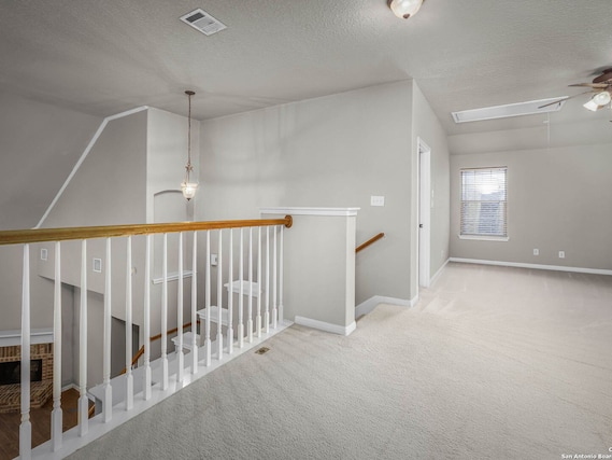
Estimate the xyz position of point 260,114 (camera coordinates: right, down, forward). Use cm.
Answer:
(-67, -173, 475)

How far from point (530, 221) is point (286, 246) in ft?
17.8

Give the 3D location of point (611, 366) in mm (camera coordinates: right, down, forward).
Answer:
(2123, 949, 2171)

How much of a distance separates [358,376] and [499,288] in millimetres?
3328

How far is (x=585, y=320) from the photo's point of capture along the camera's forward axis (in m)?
3.12

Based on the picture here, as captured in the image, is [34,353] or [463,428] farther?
[34,353]

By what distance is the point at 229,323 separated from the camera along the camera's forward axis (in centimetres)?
248

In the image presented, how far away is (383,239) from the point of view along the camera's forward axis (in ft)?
12.2

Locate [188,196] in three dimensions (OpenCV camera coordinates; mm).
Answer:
(-1499, -427, 4070)

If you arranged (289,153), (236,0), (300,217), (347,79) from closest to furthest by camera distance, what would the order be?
1. (236,0)
2. (300,217)
3. (347,79)
4. (289,153)

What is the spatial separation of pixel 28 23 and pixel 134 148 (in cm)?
236

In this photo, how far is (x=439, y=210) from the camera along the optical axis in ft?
17.5

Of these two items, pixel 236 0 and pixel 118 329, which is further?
pixel 118 329

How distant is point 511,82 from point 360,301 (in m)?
3.07

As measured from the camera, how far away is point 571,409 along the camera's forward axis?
5.66 feet

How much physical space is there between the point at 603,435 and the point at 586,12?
278 cm

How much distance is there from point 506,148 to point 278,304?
18.2 ft

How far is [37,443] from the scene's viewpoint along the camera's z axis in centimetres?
522

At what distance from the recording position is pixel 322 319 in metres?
2.80

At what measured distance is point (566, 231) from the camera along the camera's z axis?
572 centimetres

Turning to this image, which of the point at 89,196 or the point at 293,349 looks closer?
the point at 293,349

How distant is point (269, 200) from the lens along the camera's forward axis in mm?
4742

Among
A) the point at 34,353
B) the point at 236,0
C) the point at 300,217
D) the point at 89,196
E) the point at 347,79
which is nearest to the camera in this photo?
the point at 236,0
